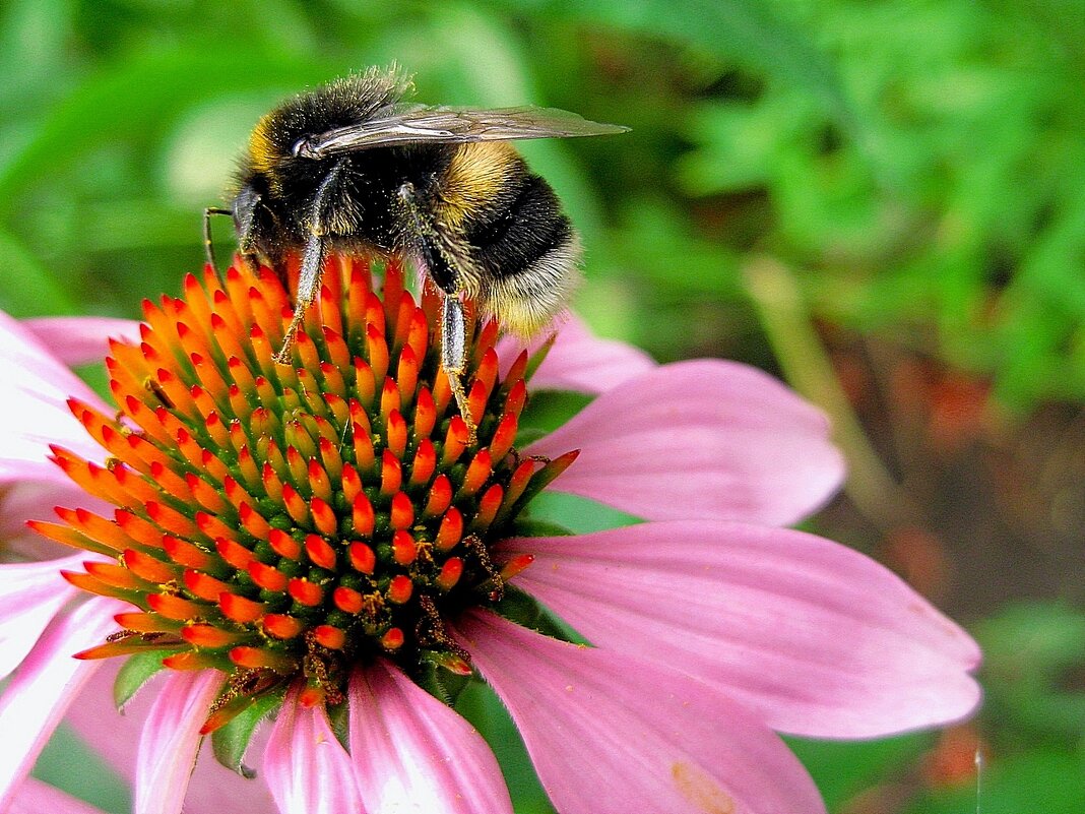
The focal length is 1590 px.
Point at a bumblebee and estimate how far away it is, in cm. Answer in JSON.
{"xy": [412, 202], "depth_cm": 9.4}
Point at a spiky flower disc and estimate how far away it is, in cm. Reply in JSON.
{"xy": [300, 483], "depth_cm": 9.4}
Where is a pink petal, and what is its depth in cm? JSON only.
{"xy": [764, 622], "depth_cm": 9.1}
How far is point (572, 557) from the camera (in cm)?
9.5
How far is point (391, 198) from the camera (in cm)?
9.5
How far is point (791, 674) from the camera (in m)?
0.090
